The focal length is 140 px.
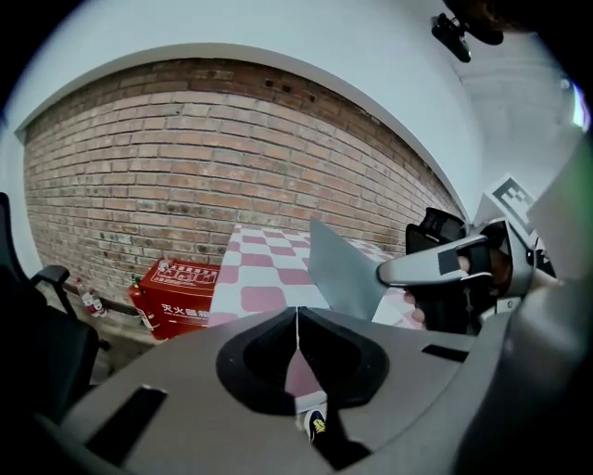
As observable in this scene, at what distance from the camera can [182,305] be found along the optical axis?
438 mm

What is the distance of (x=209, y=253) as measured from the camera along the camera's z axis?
601 mm

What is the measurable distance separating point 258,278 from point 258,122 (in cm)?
57.5

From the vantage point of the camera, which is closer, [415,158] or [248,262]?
[248,262]

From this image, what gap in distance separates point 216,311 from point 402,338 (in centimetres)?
24.1

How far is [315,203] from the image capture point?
0.662 metres

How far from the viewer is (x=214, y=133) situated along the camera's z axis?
422 mm

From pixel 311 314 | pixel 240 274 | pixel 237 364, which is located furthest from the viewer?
pixel 240 274

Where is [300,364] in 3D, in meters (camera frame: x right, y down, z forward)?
(0.007, 0.167, 0.149)

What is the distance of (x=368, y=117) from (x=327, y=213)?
1.887ft

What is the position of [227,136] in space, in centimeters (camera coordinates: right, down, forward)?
(-26.6, -39.6, 44.4)

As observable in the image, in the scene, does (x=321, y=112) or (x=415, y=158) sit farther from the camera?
(x=415, y=158)

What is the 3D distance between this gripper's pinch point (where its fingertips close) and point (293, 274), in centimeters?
24.1

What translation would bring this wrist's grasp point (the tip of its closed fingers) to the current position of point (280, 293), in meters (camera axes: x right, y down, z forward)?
(-0.039, 0.059, 0.162)

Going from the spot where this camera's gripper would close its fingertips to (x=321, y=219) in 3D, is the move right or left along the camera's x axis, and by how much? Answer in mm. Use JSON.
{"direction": "right", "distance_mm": 122}

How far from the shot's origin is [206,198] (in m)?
0.509

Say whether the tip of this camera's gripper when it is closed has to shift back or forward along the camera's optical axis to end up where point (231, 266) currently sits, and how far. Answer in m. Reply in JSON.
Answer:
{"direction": "forward", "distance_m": 0.202}

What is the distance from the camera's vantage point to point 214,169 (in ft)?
1.568

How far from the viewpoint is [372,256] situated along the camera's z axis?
1.982ft

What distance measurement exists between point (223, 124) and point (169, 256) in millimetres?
639

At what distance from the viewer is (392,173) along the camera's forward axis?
2.369 ft

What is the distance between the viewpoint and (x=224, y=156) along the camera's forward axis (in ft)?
1.544

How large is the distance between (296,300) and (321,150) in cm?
61.2

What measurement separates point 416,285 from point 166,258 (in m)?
0.860

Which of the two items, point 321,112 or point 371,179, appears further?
point 371,179

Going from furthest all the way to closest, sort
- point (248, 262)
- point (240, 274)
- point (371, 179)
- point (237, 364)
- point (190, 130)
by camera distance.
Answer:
point (371, 179), point (190, 130), point (248, 262), point (240, 274), point (237, 364)

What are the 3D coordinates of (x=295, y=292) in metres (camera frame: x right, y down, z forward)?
(-0.001, 0.115, 0.284)
